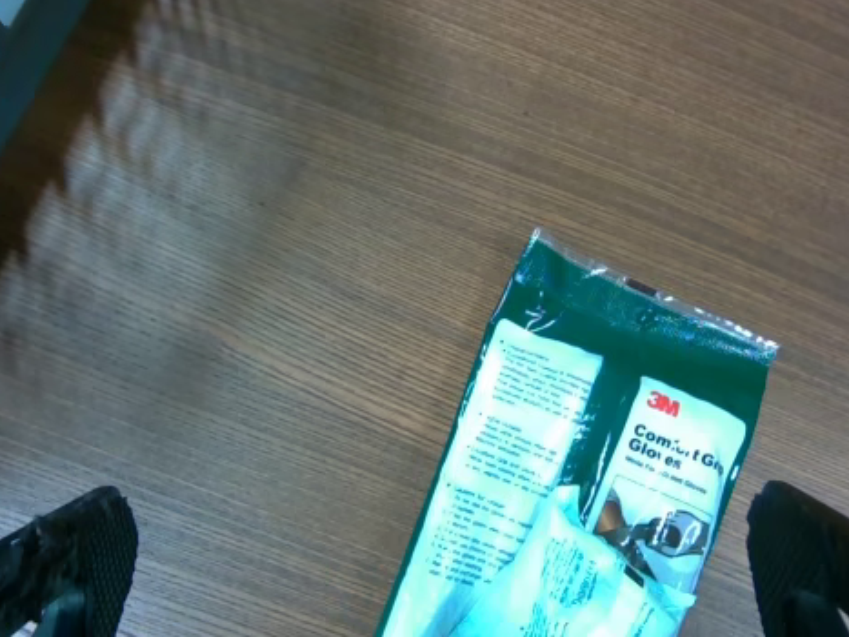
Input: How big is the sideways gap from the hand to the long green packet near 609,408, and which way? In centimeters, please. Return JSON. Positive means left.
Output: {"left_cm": -7.6}
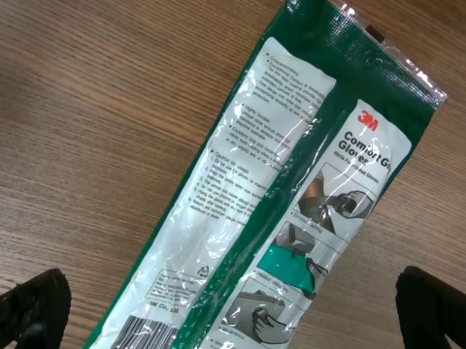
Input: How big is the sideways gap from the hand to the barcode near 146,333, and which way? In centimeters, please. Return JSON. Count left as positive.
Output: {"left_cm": 5.7}
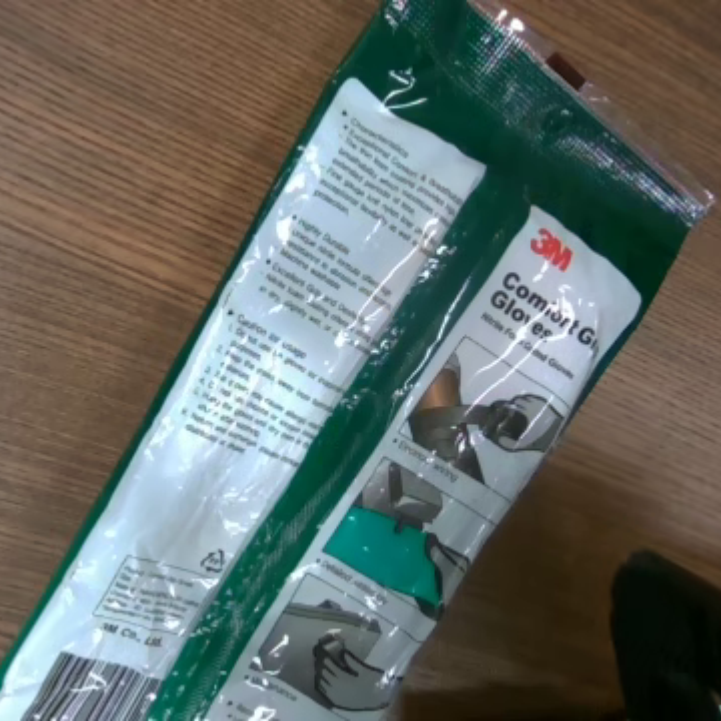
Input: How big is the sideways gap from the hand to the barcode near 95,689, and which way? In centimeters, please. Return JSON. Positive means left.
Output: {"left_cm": 5.7}
